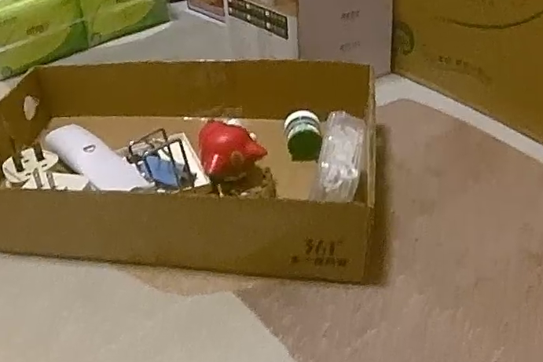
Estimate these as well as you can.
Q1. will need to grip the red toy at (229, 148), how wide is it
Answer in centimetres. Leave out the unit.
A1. 4.5

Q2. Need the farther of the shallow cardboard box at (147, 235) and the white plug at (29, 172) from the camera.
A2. white plug

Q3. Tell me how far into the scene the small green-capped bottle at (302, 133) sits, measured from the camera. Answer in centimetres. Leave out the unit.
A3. 47.9

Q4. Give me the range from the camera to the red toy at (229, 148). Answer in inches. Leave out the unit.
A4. 17.8

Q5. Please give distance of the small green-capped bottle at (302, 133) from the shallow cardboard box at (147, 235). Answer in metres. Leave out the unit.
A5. 0.171

